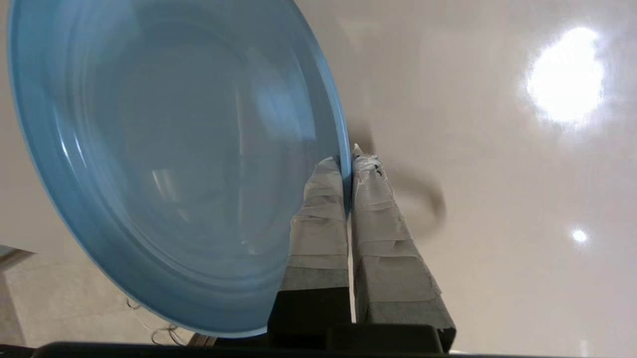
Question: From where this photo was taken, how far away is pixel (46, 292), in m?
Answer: 1.76 m

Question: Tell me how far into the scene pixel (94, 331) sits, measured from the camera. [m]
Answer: 1.79 m

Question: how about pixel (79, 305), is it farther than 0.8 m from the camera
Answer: yes

